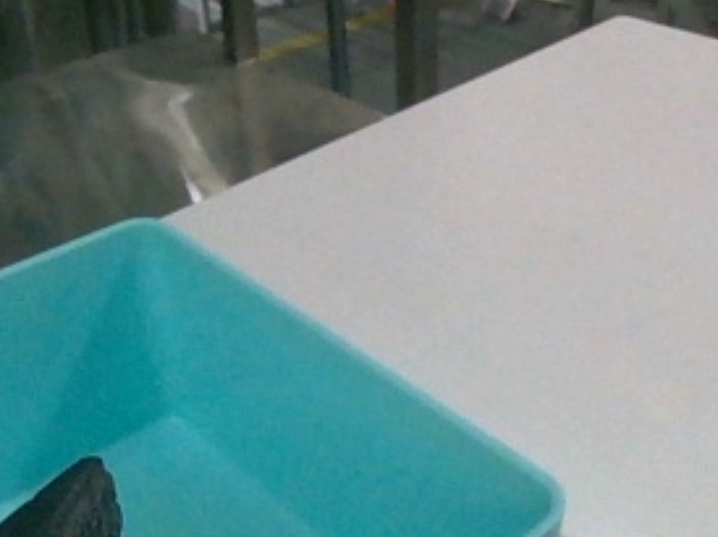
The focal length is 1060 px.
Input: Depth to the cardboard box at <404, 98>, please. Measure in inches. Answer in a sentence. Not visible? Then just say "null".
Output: null
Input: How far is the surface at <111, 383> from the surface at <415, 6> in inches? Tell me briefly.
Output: approx 34.2 inches
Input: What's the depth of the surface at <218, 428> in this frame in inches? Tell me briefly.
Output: 18.6 inches.
